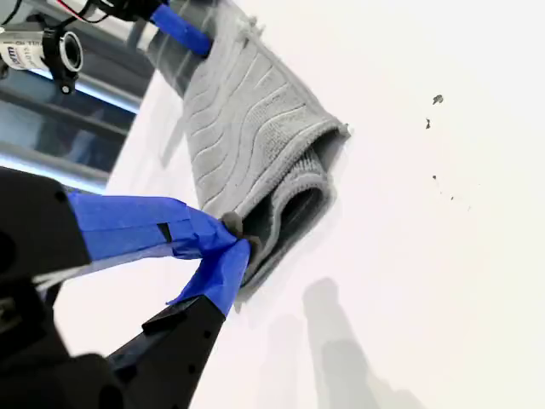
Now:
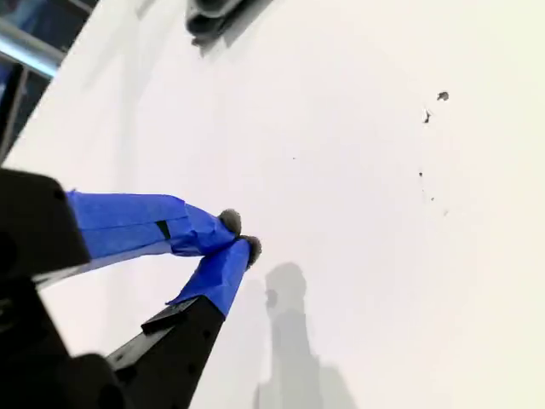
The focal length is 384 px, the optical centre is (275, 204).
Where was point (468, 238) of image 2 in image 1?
[498, 226]
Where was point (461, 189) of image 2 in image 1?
[478, 180]
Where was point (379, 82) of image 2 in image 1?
[376, 107]
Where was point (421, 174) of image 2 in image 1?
[434, 177]
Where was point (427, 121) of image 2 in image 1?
[428, 126]
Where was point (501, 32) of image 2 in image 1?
[480, 27]
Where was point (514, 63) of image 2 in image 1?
[499, 49]
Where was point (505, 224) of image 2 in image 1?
[533, 201]
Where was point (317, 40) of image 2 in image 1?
[314, 90]
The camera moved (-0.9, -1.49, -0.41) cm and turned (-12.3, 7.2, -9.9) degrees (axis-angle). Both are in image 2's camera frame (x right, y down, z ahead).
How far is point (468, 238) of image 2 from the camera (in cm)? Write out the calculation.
In image 1: (498, 226)
Lens distortion: small
With the camera's turn undone = (498, 226) rotated by (12.3, -7.2, 9.9) degrees = (438, 177)
Parallax in y = 177 - 238 = -61 px
Pixels from centre = 177 - 204 = -27 px
Depth = (focal length × move down - pixels from centre × move ahead) / parallax = (384 × (-1.49) - (-27) × (-0.41)) / (-61) = (-572.16 - 11.07) / (-61) = -583.23 / (-61) = 9.6 cm
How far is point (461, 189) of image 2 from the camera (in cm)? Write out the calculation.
In image 1: (478, 180)
Lens distortion: small
With the camera's turn undone = (478, 180) rotated by (12.3, -7.2, 9.9) degrees = (432, 130)
Parallax in y = 130 - 189 = -59 px
Pixels from centre = 130 - 204 = -74 px
Depth = (focal length × move down - pixels from centre × move ahead) / parallax = (384 × (-1.49) - (-74) × (-0.41)) / (-59) = (-572.16 - 30.34) / (-59) = -602.5 / (-59) = 10.2 cm
